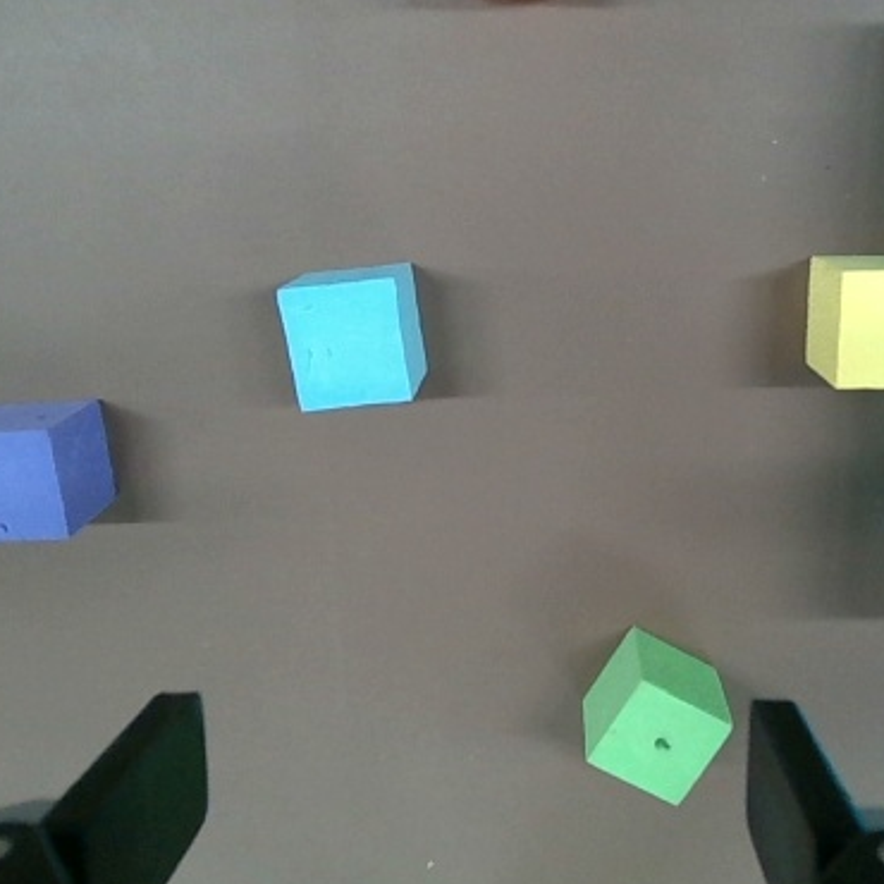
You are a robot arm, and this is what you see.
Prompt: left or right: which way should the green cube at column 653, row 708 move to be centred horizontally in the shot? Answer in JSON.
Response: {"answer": "left"}

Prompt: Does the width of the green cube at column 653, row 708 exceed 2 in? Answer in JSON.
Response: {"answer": true}

